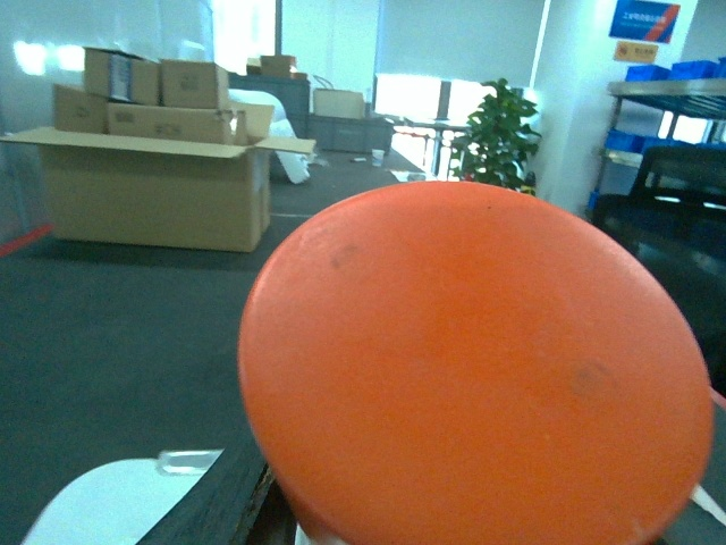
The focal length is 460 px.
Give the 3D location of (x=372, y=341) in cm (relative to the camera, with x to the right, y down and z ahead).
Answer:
(0.0, 0.8, 6.4)

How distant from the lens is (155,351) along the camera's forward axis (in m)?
0.686

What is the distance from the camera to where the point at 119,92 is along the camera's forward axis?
1008 mm

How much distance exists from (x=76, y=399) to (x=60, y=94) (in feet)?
2.443

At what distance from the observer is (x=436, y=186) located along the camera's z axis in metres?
0.071

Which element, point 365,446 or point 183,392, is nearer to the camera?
point 365,446

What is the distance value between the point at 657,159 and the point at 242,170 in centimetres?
110.5

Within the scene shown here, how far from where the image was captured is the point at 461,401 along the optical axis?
60 millimetres

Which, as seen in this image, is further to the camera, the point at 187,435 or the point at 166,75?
the point at 166,75

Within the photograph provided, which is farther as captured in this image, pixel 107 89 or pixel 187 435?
pixel 107 89

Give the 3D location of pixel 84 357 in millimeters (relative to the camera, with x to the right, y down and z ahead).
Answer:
(-417, 107, 658)

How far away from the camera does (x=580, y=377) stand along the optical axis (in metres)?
0.061

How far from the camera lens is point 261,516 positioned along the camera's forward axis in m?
0.066

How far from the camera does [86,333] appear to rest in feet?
2.347

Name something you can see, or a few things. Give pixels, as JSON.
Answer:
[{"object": "orange disc", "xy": [477, 375]}]

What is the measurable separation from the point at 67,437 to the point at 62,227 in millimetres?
705

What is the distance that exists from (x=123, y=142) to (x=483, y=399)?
1.049 metres

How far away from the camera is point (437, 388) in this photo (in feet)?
0.199
